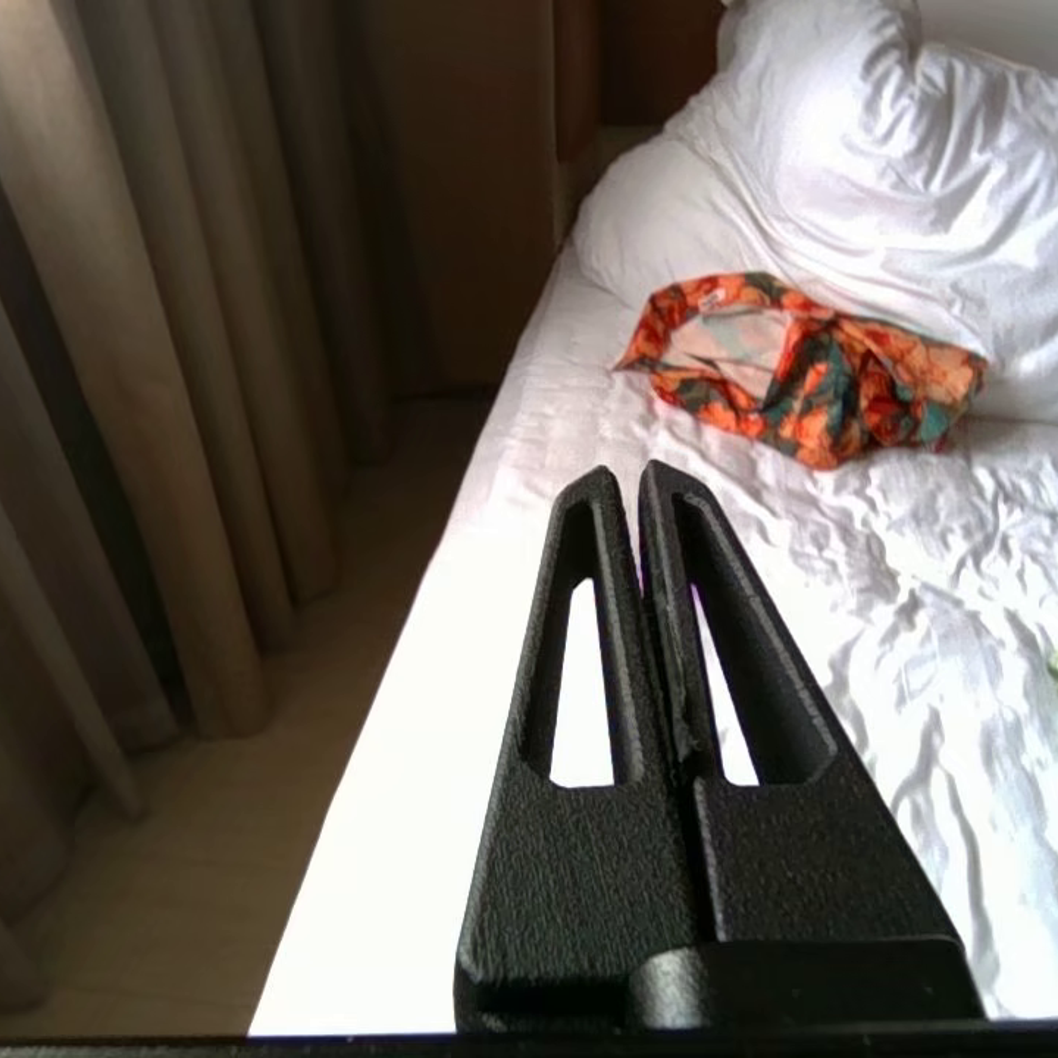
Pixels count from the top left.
- true width of the orange patterned garment near (816,379) (inches): 7
